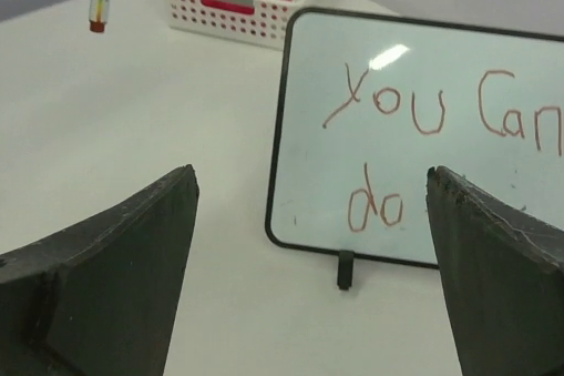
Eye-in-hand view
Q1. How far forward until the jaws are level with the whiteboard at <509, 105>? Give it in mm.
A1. 179 millimeters or so.

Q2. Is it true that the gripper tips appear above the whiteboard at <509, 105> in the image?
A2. No.

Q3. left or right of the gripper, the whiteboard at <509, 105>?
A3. That's right.

